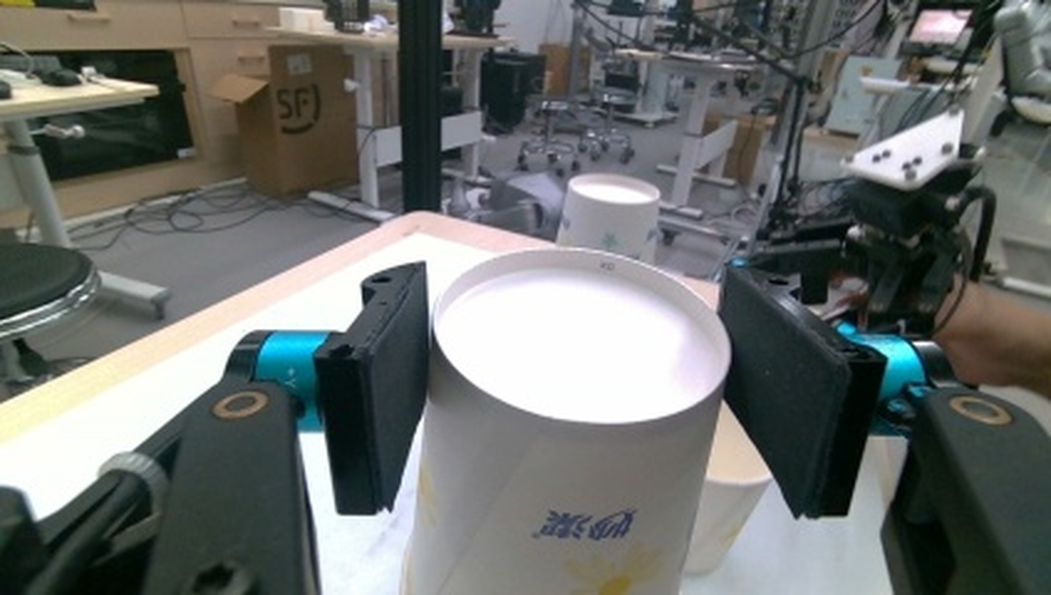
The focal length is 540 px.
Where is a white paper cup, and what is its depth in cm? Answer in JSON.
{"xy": [611, 209], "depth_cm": 29.0}
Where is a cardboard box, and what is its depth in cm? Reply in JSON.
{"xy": [293, 105], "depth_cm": 230.7}
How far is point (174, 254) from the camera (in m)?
1.900
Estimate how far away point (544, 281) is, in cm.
10.0
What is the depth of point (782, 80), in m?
1.469
